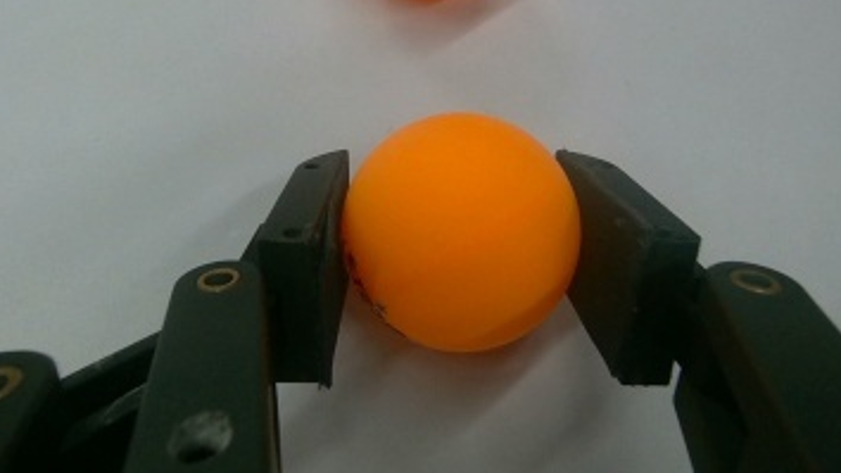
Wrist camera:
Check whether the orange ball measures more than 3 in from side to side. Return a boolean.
False
